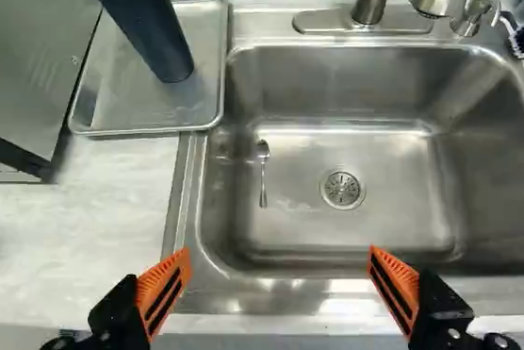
Quick check: the drain wider than 20cm?
Nope
Between the metal tray and the sink, which is further from where the shot was taken?
The sink
What is the true 3D distance from the drain to the metal tray?
46.6cm
In this picture, how far from the camera is the spoon?
56.8cm
